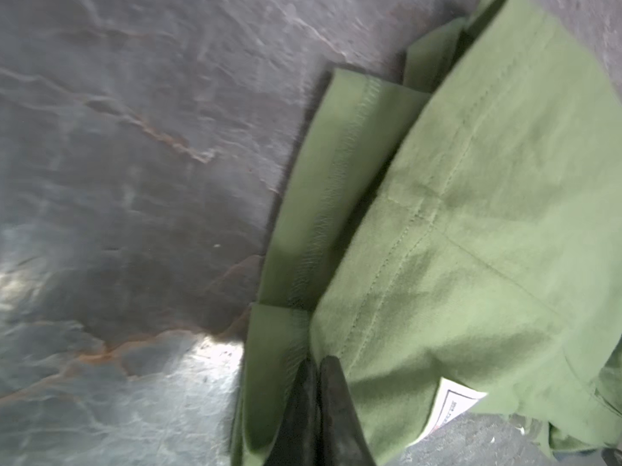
farther from camera: the spot at (55, 86) than the spot at (520, 114)?
1: Yes
2: No
2

How far into the scene is the spot at (297, 253), counting from the camera?
1: 0.205 m
2: 0.114 m
2

how far away is the spot at (587, 238) from the camera in this shot
1: 0.035 m
2: 0.094 m
3: 0.058 m
4: 0.154 m
4

Quick one: depth of the spot at (339, 120)?
1: 0.109 m
2: 0.066 m
1

